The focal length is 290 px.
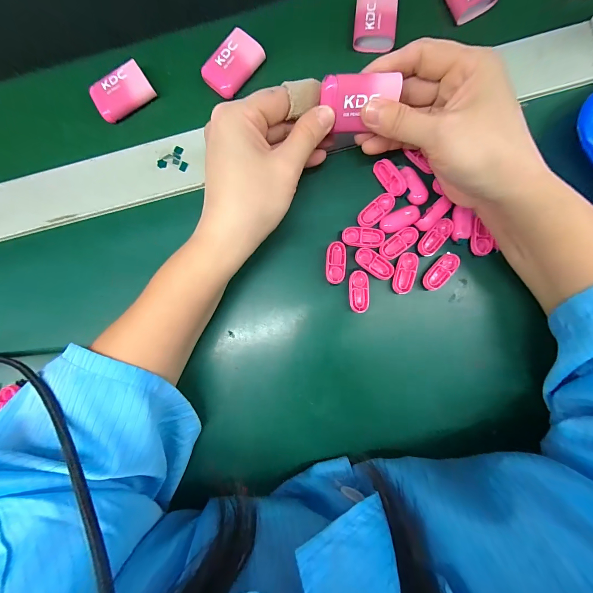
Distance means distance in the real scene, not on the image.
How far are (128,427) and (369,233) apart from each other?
22.0 cm

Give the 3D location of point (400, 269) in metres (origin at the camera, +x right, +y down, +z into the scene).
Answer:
(0.085, -0.022, 0.237)

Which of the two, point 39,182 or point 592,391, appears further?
point 39,182

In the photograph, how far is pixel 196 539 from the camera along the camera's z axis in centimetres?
18.1

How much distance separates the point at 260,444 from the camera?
10.08 inches

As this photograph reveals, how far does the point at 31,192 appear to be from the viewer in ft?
0.866

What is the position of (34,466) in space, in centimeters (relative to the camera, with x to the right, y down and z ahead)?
(-14.6, 9.4, 16.0)

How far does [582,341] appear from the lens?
0.614 ft

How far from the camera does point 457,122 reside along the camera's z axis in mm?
165

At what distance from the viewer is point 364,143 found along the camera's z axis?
0.213m

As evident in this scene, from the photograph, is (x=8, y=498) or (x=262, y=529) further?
(x=262, y=529)

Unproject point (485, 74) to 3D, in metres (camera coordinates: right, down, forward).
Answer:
(0.107, -0.127, 0.164)

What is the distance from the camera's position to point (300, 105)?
0.184 meters

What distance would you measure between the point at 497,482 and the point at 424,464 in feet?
0.150

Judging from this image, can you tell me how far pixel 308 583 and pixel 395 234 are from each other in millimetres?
232

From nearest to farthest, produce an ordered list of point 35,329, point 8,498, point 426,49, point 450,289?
point 8,498
point 426,49
point 450,289
point 35,329

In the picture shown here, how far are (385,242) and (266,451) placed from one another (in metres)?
0.208

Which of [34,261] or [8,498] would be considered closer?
[8,498]

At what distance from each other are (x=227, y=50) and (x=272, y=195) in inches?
6.68

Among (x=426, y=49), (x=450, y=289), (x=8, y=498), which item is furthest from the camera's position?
(x=450, y=289)

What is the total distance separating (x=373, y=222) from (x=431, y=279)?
0.066 meters

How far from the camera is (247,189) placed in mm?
172

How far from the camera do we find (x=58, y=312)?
0.280 m
